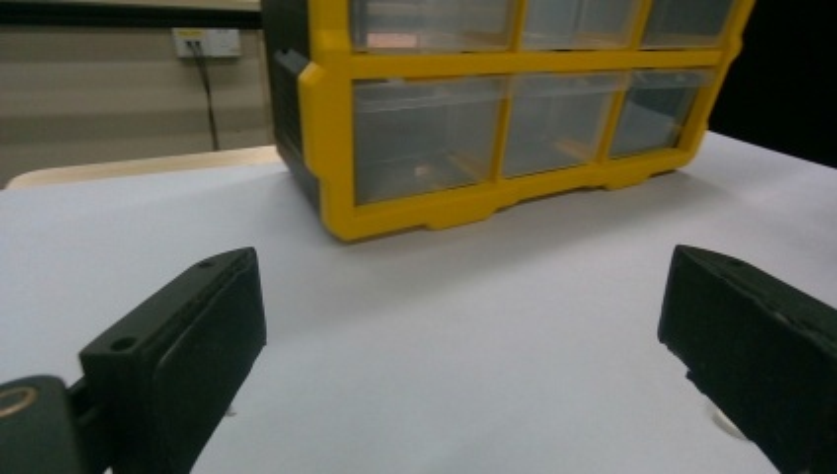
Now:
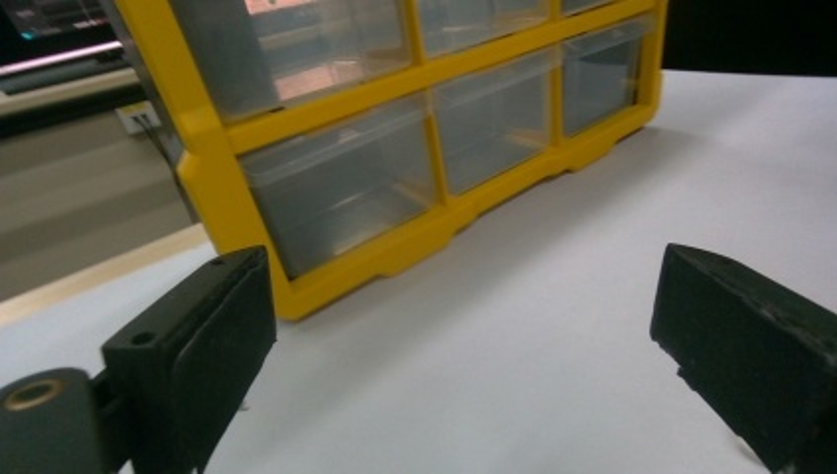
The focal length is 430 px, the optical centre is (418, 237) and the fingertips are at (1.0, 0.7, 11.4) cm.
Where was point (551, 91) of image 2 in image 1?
[610, 112]
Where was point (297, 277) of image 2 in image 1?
[361, 204]
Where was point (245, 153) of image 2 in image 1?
[359, 80]
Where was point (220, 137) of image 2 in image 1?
[345, 59]
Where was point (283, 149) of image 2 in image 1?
[388, 87]
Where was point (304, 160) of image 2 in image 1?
[401, 103]
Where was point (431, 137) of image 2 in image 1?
[503, 118]
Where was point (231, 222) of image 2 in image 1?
[330, 136]
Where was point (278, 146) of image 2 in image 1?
[385, 83]
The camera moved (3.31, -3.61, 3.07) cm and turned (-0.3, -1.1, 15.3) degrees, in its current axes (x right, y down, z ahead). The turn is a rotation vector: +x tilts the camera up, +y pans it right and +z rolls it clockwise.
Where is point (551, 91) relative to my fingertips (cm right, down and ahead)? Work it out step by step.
Match in image 1: (610, 112)
Lens distortion: small
Without the rotation = (610, 112) rotated by (0.3, 1.1, -15.3) degrees = (580, 61)
Disparity in y = 61 − 91 = -30 px
Pixels from centre = 61 − 237 = -176 px
Depth = (focal length × move down − pixels from centre × move ahead) ÷ disparity = (430 × (-3.61) − (-176) × 3.07) ÷ (-30) = (-1552.3 − (-540.32)) ÷ (-30) = -1011.98 ÷ (-30) = 33.7 cm
Right of the camera = (x − centre x) × depth ÷ focal length = (551 − 418) × 33.7 ÷ 430 = 10.4 cm
Down from the camera = (y − centre y) × depth ÷ focal length = (91 − 237) × 33.7 ÷ 430 = -11.4 cm
Offset = (right, down, depth) − fingertips = (10.4, -11.4, 33.7) − (1.0, 0.7, 11.4) = (9.4, -12.1, 22.3) cm
Between the fingers? no
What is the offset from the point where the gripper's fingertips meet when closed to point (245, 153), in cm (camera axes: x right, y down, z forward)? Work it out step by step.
Match in image 1: (359, 80)
Lens distortion: small
Without the rotation = (359, 80) rotated by (0.3, 1.1, -15.3) degrees = (328, 98)
Disparity in x = 328 − 245 = 83 px
Pixels from centre = 328 − 418 = -90 px
Depth = (focal length × move right − pixels from centre × move ahead) ÷ disparity = (430 × 3.31 − (-90) × 3.07) ÷ 83 = (1423.3 − (-276.3)) ÷ 83 = 1699.6 ÷ 83 = 20.5 cm
Right of the camera = (x − centre x) × depth ÷ focal length = (245 − 418) × 20.5 ÷ 430 = -8.2 cm
Down from the camera = (y − centre y) × depth ÷ focal length = (153 − 237) × 20.5 ÷ 430 = -4.0 cm
Offset = (right, down, depth) − fingertips = (-8.2, -4.0, 20.5) − (1.0, 0.7, 11.4) = (-9.2, -4.7, 9.1) cm
Between the fingers? no
